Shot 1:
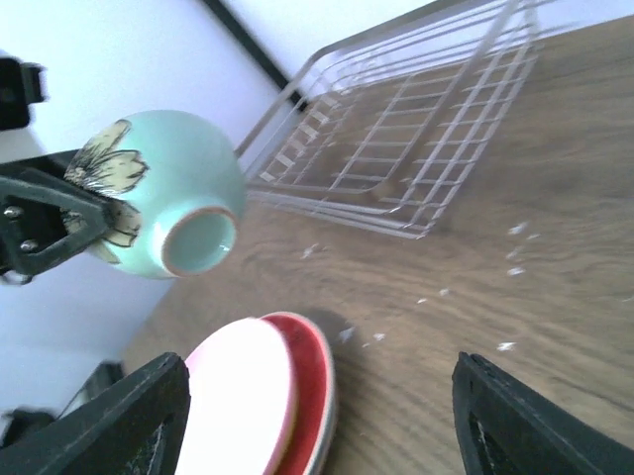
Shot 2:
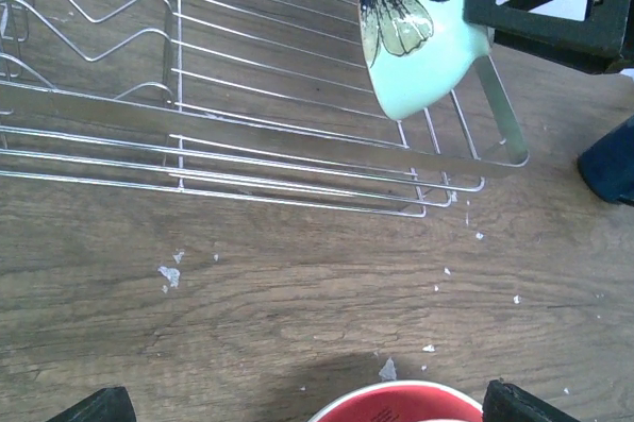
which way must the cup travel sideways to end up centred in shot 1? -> right
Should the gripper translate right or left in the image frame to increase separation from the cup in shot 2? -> left
